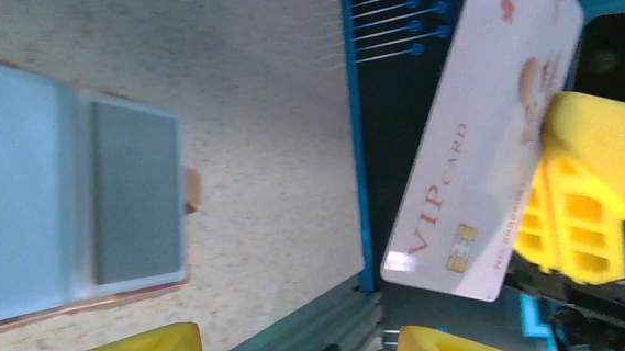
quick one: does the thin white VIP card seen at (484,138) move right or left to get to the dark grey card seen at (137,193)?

left

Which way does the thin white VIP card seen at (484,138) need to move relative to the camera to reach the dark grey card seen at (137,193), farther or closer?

farther

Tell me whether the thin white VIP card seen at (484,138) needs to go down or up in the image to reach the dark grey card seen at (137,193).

down

